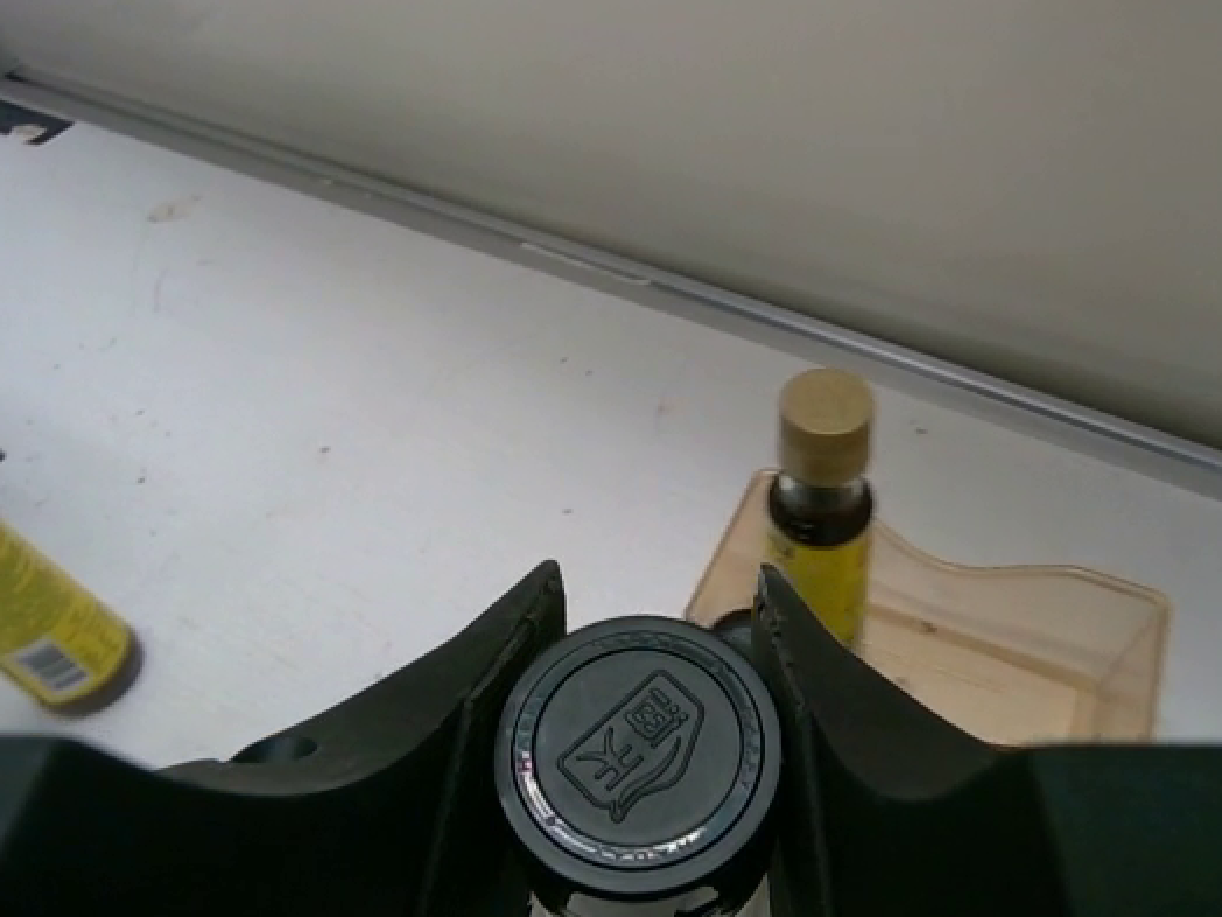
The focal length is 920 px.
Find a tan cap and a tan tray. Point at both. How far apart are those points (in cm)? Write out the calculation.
Tan cap: pixel (826, 407), depth ~ 26.8 cm
Tan tray: pixel (1045, 652), depth ~ 38.0 cm
Offset across the image ~ 14.2 cm
Depth offset = 38.0 - 26.8 = 11.2 cm
Distance = sqrt(offset across the image**2 + depth offset**2) = sqrt(14.2**2 + 11.2**2) = 18.1 cm
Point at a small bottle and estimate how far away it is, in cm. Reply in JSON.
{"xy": [19, 610], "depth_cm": 33.3}
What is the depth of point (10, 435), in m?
0.482
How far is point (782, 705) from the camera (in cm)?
9.7
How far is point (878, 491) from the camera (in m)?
0.442
